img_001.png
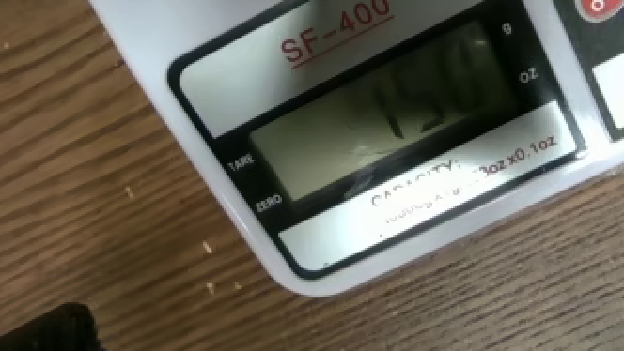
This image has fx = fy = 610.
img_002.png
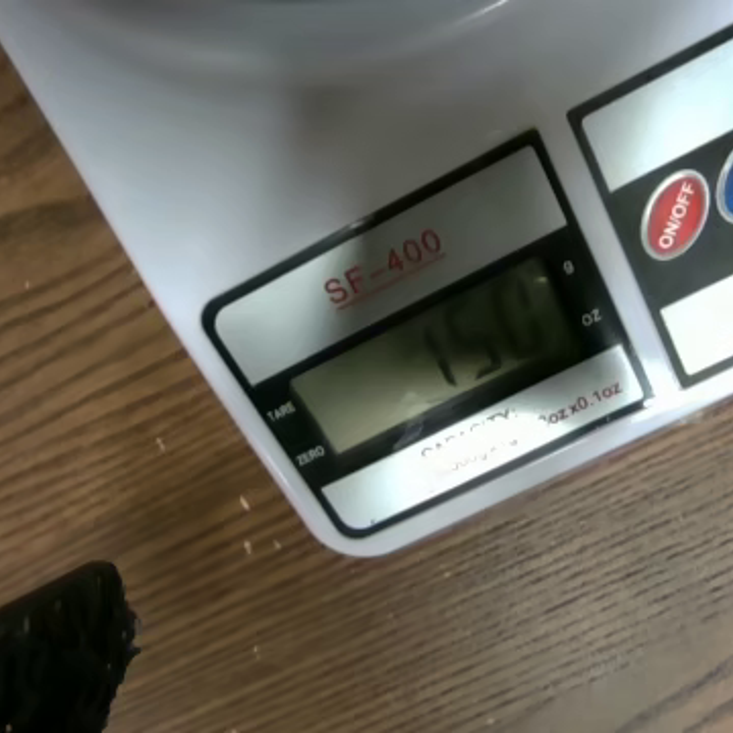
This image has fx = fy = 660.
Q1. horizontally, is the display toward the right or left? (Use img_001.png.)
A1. right

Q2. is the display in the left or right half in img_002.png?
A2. right

